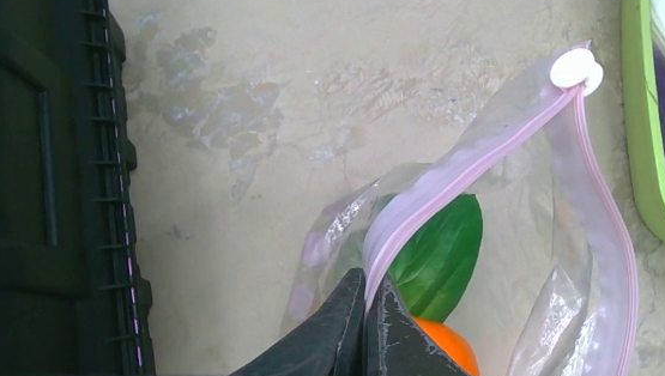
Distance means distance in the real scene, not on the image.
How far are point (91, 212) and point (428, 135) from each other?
27.8 cm

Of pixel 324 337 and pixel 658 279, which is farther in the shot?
pixel 658 279

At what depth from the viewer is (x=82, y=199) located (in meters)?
0.330

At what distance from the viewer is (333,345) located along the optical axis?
0.089 metres

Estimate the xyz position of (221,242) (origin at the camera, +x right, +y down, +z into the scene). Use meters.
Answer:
(-0.092, 0.046, 0.449)

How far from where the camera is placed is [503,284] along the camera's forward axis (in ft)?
1.417

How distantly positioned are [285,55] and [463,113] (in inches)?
6.88

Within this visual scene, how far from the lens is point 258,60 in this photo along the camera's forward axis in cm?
49.4

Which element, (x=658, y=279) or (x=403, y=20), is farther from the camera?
(x=403, y=20)

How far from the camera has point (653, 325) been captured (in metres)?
0.419

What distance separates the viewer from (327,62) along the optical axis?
0.492 metres

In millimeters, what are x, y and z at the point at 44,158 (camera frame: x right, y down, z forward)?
(-159, -16, 309)

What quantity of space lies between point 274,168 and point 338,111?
78mm

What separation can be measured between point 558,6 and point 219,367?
0.466m

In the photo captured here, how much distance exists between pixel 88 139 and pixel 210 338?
0.593ft

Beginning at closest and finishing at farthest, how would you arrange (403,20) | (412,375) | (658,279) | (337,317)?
(412,375) < (337,317) < (658,279) < (403,20)

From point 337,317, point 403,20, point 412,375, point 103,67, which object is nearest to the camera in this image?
point 412,375

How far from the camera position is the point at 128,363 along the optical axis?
320mm

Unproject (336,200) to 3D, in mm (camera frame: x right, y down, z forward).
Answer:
(4, 11, 456)

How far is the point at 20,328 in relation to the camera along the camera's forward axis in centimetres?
26.1

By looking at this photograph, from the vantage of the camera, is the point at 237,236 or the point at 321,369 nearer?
the point at 321,369

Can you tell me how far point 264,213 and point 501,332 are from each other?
0.226 meters

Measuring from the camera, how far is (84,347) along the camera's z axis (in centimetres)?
30.1
